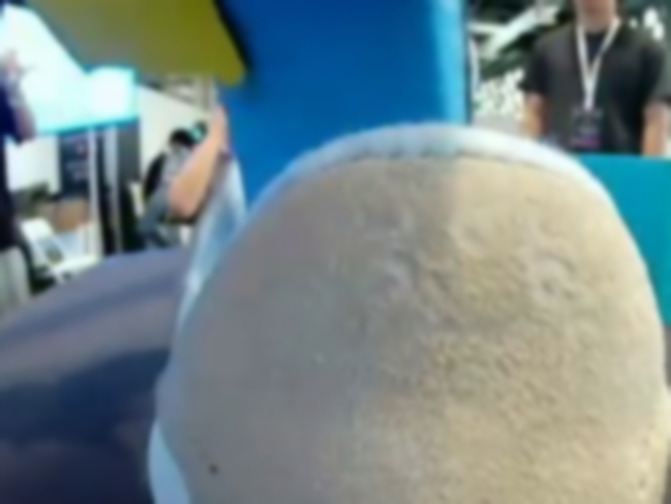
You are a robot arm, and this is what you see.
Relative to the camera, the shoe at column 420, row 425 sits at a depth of 5 centimetres.
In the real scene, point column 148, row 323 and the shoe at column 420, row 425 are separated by 42 centimetres, point to point.
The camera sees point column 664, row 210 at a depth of 36 centimetres.
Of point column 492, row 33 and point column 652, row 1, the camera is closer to point column 652, row 1.
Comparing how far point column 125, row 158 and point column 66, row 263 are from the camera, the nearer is point column 66, row 263.
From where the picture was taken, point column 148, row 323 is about 44 centimetres away.
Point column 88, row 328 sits 44 centimetres from the camera.
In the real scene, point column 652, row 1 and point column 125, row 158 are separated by 600 centimetres, point to point.
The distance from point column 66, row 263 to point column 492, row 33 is 564 centimetres.
